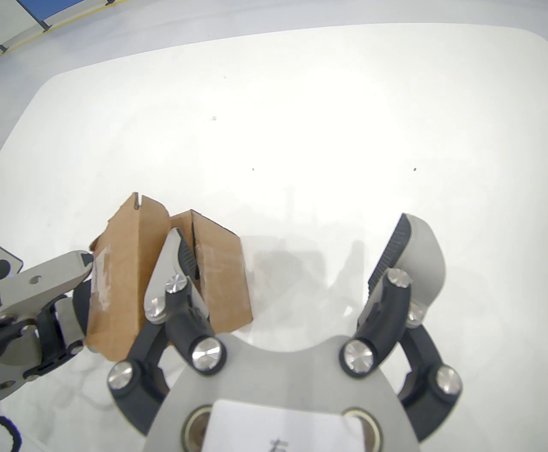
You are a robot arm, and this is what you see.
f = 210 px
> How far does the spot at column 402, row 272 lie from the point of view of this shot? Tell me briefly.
About 79mm from the camera.
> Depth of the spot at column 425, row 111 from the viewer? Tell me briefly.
225mm from the camera.
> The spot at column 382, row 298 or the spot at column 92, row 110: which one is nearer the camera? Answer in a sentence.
The spot at column 382, row 298 is nearer the lens.
